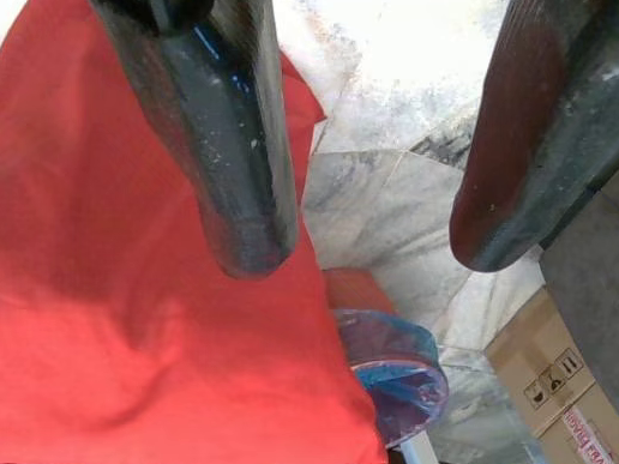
The spot at pixel [473, 348] — depth?
Around 1.134 meters.
Could you check which is nearer to the camera, the pillow located at [106, 312] or the spot at pixel [412, 17]?
The pillow located at [106, 312].
Between the spot at pixel [74, 139] and the spot at pixel [25, 353], what's closest to the camera?
The spot at pixel [25, 353].
Please identify which of the spot at pixel [432, 176] and the spot at pixel [53, 200] is nearest the camera.
The spot at pixel [53, 200].
Need depth of the spot at pixel [218, 453] from the camera.
Around 0.293 meters.
